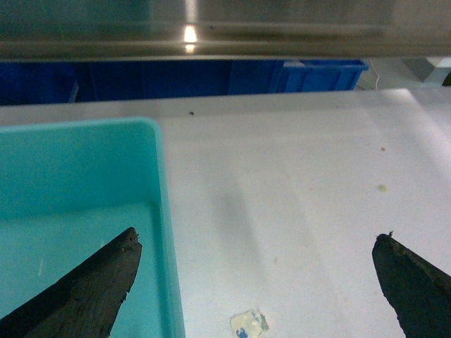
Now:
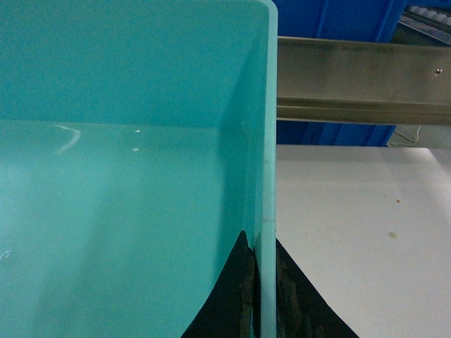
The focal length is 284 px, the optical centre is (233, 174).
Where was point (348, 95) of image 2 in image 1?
[326, 19]
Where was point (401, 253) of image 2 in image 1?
[394, 208]
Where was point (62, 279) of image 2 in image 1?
out of view
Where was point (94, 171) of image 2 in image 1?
out of view
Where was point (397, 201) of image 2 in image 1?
[382, 149]
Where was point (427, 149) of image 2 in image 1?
[405, 90]
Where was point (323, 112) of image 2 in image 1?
[296, 45]
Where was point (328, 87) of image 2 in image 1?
[301, 9]
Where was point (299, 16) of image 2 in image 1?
out of view
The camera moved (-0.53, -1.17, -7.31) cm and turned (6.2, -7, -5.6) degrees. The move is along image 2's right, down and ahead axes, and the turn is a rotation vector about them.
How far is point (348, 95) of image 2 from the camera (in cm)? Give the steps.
In image 1: (326, 19)
Lens distortion: small
Corrected for the turn = (326, 19) rotated by (-6.2, 7, 5.6) degrees = (374, 61)
Disparity in y = 61 - 95 = -34 px
Pixels from centre = 61 - 174 = -113 px
Depth = (focal length * move down - pixels from centre * move ahead) / disparity = (284 * (-1.17) - (-113) * (-7.31)) / (-34) = (-332.28 - 826.03) / (-34) = -1158.31 / (-34) = 34.1 cm
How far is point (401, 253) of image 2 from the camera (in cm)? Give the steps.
In image 1: (394, 208)
Lens distortion: small
Corrected for the turn = (394, 208) rotated by (-6.2, 7, 5.6) degrees = (442, 263)
Disparity in x = 442 - 401 = 41 px
Pixels from centre = 442 - 233 = 209 px
Depth = (focal length * move right - pixels from centre * move ahead) / disparity = (284 * (-0.53) - 209 * (-7.31)) / 41 = (-150.52 - (-1527.79)) / 41 = 1377.27 / 41 = 33.6 cm
